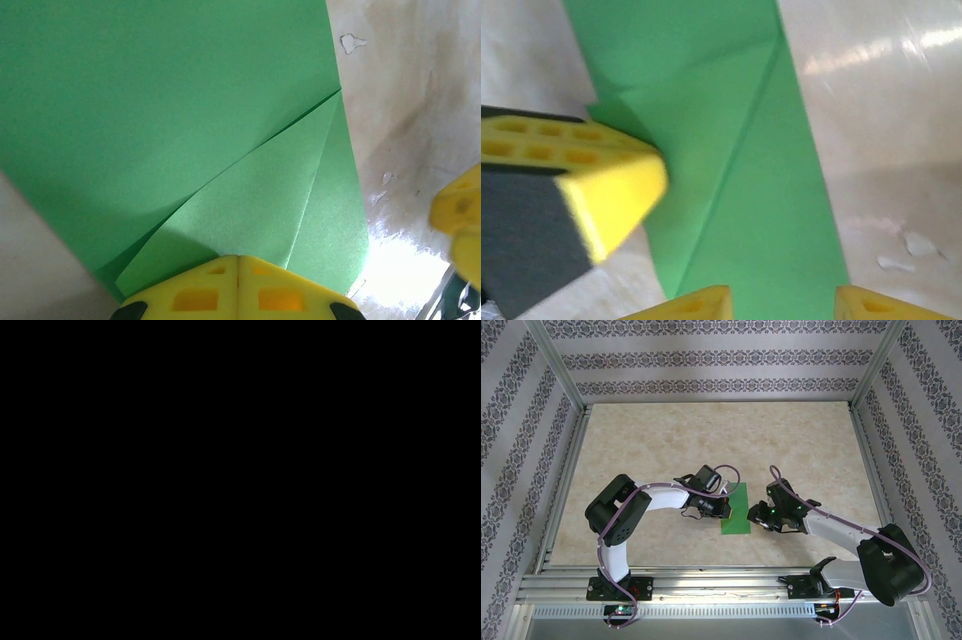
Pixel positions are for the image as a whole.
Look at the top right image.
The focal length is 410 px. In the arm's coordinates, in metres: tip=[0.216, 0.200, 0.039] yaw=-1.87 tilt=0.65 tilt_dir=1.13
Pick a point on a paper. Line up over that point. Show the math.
Paper: at (759, 210)
Going straight down, the gripper lands at: (846, 245)
Error right in the picture ≈ -0.031 m
Error up in the picture ≈ 0.001 m
Picture right, in the arm's axes = (cos(yaw), sin(yaw)) = (cos(-1.87), sin(-1.87)) = (-0.295, -0.956)
Picture up, in the arm's axes = (-sin(yaw), cos(yaw)) = (0.956, -0.295)
Move = error right * picture right + error up * picture up = -0.031 * (-0.295, -0.956) + 0.001 * (0.956, -0.295) = (0.010, 0.029) m
New position = tip + move = (0.216, 0.200) + (0.010, 0.029) = (0.226, 0.229) m
Length of the move = sqrt(0.010^2 + 0.029^2) = 0.031 m
Already lined up (within 0.02 m)? 0.031 >= 0.02, so no
